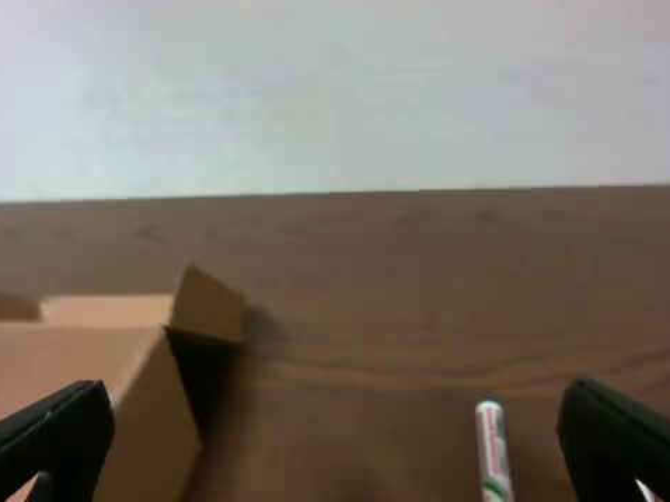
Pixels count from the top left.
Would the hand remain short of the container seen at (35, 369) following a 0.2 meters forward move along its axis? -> no
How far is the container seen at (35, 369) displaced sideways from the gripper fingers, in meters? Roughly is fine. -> left 0.18
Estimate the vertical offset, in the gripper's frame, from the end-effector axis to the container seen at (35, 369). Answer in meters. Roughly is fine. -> down 0.11
